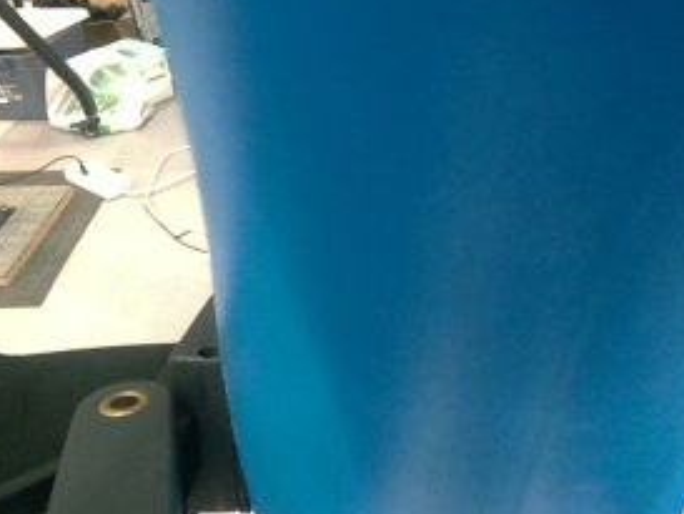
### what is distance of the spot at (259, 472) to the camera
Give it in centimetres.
7.0

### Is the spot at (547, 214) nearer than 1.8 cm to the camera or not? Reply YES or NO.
NO.

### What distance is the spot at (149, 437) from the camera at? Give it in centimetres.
6.8

